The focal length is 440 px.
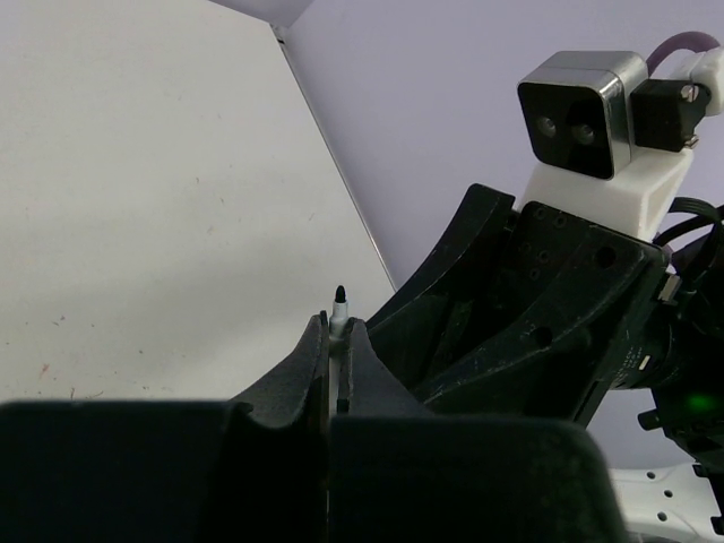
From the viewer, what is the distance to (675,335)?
8.13 inches

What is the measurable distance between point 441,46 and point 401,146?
16.4cm

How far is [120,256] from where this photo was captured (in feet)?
1.35

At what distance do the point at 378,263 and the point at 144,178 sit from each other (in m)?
0.39

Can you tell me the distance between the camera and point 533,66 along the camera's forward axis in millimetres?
624

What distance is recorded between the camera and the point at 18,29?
418 millimetres

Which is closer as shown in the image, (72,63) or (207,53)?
(72,63)

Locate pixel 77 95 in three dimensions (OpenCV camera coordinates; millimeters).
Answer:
(-283, -179, 438)

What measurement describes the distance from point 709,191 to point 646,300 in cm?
54.0

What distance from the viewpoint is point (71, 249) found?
1.248 ft

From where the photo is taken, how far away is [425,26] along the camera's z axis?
2.270 feet

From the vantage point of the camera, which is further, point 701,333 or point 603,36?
point 603,36

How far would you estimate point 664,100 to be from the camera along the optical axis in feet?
0.49

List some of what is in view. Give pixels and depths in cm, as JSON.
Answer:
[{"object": "thin white pen", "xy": [338, 311], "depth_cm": 14.3}]

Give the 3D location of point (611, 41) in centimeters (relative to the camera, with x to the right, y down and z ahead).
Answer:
(32.7, -30.4, 57.1)

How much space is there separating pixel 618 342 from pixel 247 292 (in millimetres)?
423

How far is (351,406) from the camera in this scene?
3.07 inches

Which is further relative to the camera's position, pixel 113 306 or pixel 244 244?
pixel 244 244
